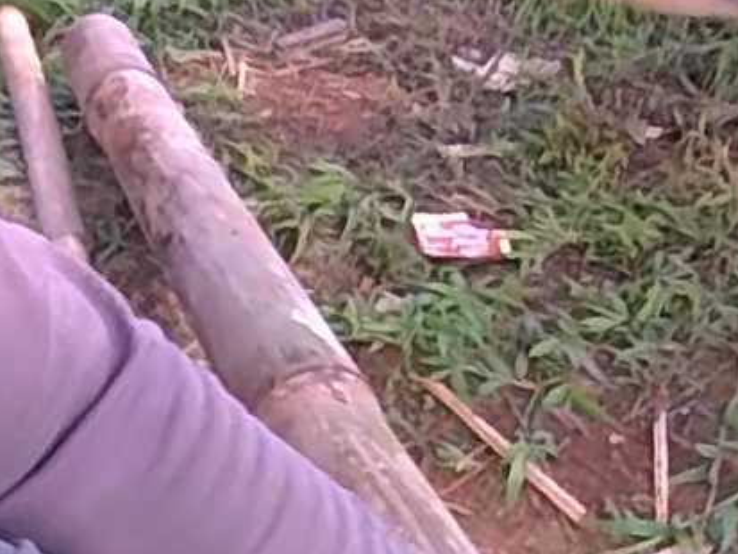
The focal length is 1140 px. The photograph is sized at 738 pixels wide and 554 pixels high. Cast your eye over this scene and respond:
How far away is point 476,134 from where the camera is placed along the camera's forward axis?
1.249 meters

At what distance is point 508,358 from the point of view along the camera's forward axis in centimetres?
94.0

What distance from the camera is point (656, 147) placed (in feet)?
4.040

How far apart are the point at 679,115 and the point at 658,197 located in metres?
0.195

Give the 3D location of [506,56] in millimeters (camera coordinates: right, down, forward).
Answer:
(166, -267, 1381)

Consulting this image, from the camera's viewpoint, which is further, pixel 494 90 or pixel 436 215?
pixel 494 90

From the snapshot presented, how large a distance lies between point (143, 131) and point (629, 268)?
45.7 centimetres

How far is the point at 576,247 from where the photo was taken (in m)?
1.076

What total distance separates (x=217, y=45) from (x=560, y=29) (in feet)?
1.438

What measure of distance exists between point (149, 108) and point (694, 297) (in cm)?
52.3

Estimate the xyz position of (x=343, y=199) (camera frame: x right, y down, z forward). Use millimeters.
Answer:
(-25, -76, 1113)

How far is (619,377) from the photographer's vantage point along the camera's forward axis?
94.1 centimetres

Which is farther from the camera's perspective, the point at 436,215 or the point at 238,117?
the point at 238,117

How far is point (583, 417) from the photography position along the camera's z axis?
2.980 feet

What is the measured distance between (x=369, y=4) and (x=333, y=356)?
33.92 inches

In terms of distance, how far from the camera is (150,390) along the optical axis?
358 mm

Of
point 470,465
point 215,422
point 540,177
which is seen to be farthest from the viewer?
point 540,177

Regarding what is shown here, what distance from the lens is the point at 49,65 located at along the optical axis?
1.372 meters

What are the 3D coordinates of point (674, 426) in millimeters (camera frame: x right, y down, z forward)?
(245, 120, 914)

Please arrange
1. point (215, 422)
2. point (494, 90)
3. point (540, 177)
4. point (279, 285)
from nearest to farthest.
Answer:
point (215, 422) → point (279, 285) → point (540, 177) → point (494, 90)

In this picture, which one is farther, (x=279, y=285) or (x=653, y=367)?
(x=653, y=367)

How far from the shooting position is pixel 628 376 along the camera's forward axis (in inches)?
37.12

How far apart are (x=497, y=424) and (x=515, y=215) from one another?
0.935 feet
